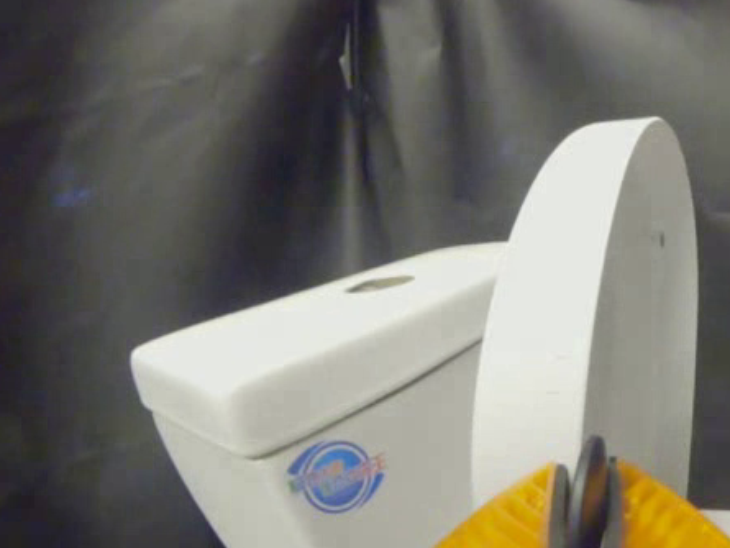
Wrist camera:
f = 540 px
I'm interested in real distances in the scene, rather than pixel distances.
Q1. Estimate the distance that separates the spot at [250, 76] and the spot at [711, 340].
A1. 23.6 inches

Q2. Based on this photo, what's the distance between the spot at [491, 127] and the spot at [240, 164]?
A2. 11.9 inches

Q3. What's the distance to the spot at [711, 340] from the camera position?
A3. 18.9 inches

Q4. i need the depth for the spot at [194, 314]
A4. 21.2 inches

